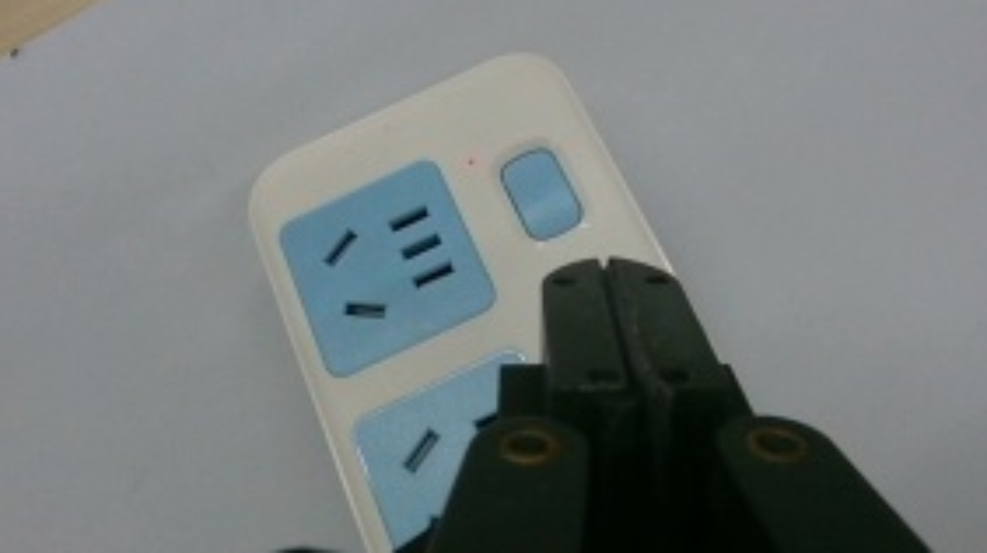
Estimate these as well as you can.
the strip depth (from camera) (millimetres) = 144
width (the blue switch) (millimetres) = 12
